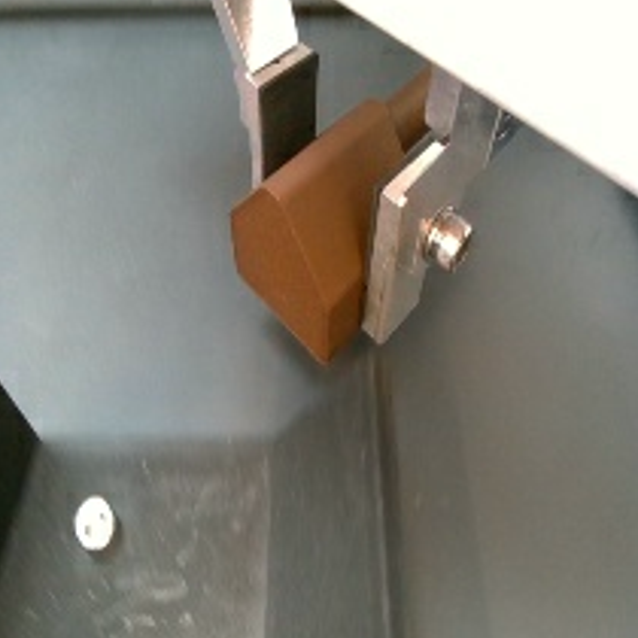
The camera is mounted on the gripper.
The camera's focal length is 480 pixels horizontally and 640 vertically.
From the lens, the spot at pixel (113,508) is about 0.126 m away.
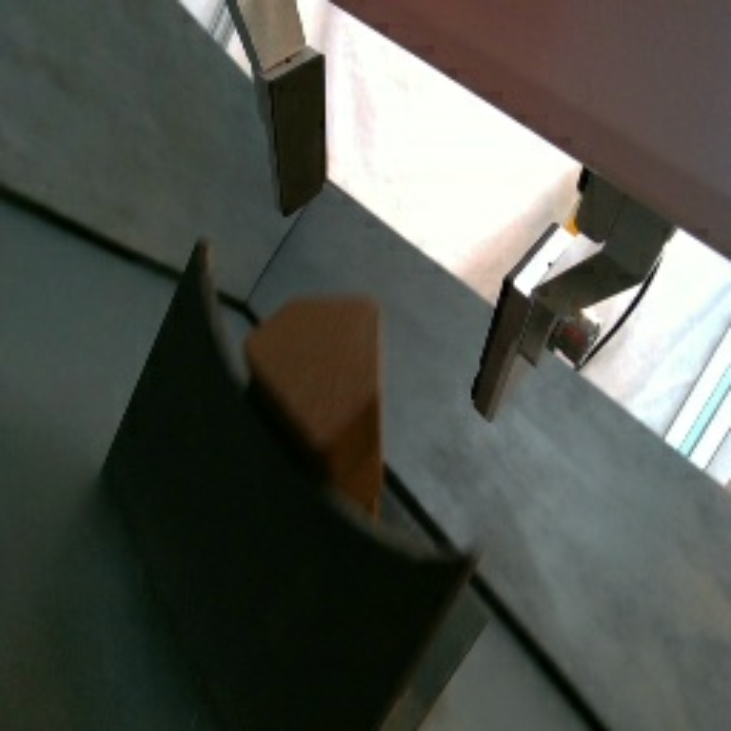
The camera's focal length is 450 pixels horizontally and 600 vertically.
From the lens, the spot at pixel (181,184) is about 0.398 m away.
